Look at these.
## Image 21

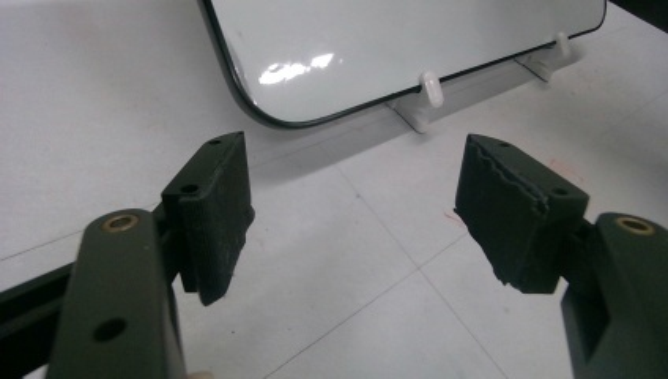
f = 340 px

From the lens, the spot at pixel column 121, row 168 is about 16.7 centimetres away.
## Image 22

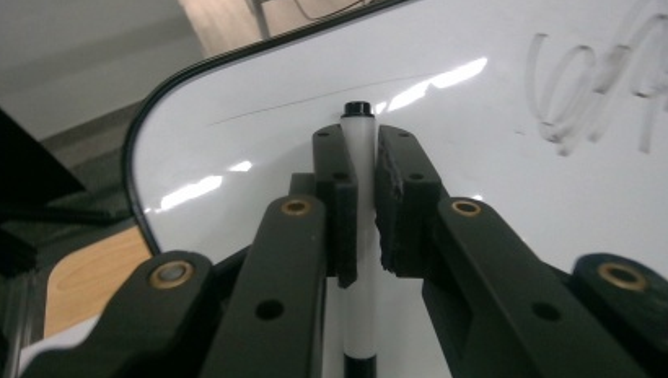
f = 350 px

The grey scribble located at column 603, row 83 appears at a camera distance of 13.4 centimetres.
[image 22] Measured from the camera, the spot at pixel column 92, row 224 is 118.2 centimetres away.
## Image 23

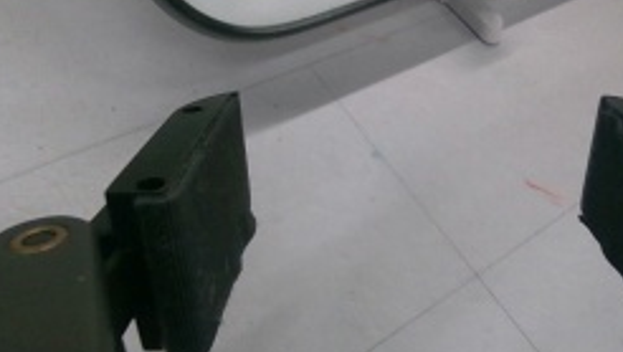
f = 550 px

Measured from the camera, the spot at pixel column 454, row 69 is 20.0 centimetres away.
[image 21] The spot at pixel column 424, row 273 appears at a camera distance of 17.0 centimetres.
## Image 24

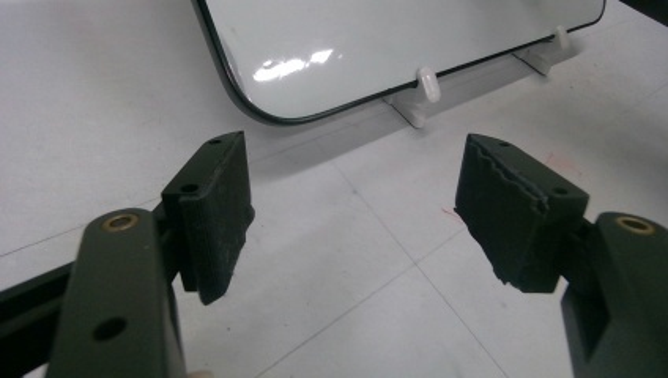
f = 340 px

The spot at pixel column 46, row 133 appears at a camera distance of 16.8 centimetres.
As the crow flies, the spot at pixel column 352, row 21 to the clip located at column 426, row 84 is 5.8 centimetres.
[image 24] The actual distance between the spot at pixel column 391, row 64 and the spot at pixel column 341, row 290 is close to 12.8 centimetres.
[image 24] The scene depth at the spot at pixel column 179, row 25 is 23.9 centimetres.
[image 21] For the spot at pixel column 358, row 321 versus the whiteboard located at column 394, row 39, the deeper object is the whiteboard located at column 394, row 39.
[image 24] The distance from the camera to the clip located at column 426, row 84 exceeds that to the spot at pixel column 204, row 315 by 7.0 centimetres.
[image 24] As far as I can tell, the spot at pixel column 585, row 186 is 23.3 centimetres from the camera.
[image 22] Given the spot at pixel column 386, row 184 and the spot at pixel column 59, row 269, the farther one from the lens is the spot at pixel column 59, row 269.
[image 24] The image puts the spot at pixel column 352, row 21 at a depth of 18.1 centimetres.
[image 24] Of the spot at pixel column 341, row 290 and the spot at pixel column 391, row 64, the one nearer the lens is the spot at pixel column 341, row 290.
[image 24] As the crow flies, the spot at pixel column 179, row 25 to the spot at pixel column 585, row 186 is 30.4 centimetres.
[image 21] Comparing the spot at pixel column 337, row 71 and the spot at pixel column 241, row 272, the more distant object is the spot at pixel column 337, row 71.
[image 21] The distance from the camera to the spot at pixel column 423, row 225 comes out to 18.7 centimetres.
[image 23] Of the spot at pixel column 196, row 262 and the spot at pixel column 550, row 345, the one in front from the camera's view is the spot at pixel column 196, row 262.
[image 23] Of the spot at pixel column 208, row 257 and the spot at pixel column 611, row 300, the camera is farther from the spot at pixel column 611, row 300.
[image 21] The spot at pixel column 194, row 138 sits 18.7 centimetres from the camera.
